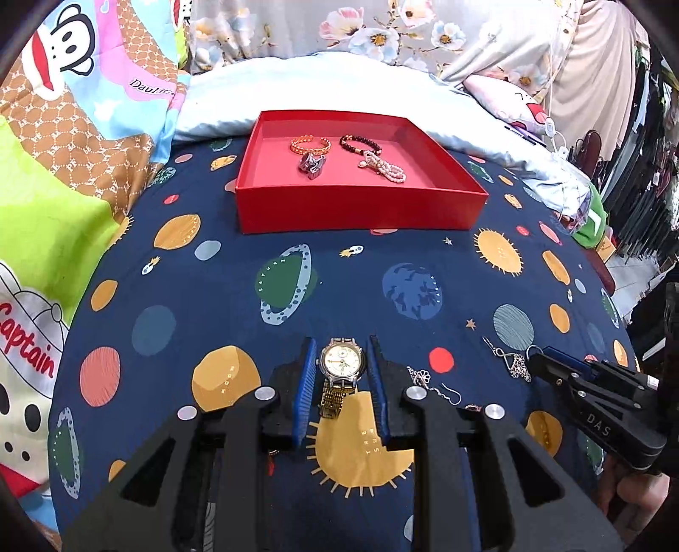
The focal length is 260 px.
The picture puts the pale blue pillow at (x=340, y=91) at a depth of 19.5 inches.
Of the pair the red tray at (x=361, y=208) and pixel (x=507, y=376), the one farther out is the red tray at (x=361, y=208).
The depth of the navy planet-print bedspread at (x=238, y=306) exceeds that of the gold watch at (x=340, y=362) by 3.0 inches.
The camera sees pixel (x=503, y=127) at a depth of 27.0 inches.
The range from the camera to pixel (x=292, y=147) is 13.2 inches.
